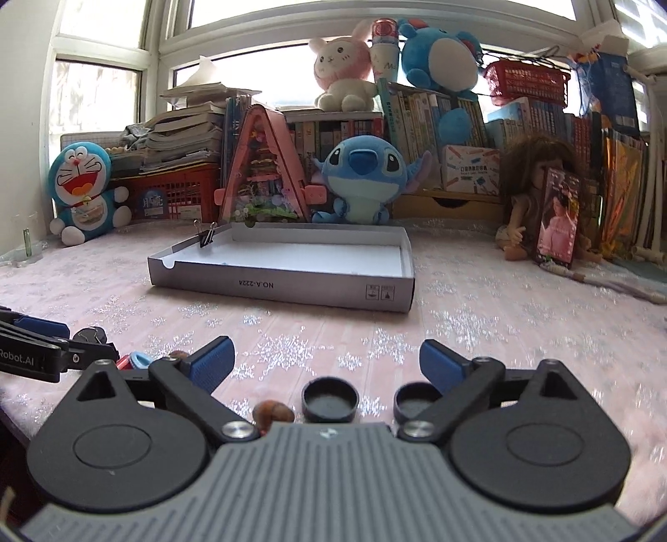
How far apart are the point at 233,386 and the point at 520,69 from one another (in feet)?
2.580

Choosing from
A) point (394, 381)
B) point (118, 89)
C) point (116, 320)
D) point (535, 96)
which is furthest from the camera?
point (118, 89)

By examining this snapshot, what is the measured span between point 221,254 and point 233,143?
0.305 metres

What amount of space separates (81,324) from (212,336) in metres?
0.155

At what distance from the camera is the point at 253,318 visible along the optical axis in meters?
0.276

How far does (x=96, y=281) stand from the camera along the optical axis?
345 mm

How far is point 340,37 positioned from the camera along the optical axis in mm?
687

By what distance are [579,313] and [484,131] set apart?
48.0cm

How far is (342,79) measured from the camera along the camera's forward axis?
64.5cm

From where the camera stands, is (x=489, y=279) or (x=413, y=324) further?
(x=489, y=279)

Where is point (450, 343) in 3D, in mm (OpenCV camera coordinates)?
(99, 64, 237)

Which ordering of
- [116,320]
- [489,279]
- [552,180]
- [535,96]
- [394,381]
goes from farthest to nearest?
[535,96] > [552,180] > [489,279] > [116,320] > [394,381]

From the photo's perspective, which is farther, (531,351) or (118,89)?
(118,89)

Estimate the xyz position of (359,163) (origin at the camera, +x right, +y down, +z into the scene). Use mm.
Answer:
(47, -168, 490)

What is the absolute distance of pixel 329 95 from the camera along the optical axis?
24.84 inches

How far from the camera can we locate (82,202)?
21.59 inches

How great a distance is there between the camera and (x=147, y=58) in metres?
0.734

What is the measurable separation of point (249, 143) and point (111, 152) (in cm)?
44.7

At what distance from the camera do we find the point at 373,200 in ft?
1.698

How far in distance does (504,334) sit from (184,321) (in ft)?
0.966

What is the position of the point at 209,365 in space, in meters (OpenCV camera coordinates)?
(-0.045, 0.037, 0.106)

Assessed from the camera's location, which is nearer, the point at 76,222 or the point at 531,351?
the point at 531,351

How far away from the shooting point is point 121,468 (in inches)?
1.47
